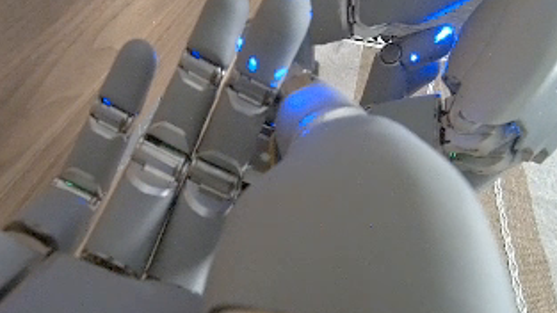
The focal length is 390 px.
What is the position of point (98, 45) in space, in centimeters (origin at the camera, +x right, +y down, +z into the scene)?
(-12.6, -7.1, 26.6)

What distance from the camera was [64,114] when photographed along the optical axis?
0.242 m

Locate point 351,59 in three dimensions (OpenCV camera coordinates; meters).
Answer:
(0.163, -0.207, 0.976)

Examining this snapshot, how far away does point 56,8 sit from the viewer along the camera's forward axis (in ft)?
0.708

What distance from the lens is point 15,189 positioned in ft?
0.682

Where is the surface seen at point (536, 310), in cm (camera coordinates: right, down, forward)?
(34.8, 19.7, 58.0)

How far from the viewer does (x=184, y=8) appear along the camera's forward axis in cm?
40.3

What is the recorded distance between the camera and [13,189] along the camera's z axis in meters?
0.207

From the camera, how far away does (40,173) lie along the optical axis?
227 millimetres

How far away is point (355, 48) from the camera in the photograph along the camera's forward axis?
101.0cm

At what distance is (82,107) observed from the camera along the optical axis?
0.259m

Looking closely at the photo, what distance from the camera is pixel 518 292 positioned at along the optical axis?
0.595 meters
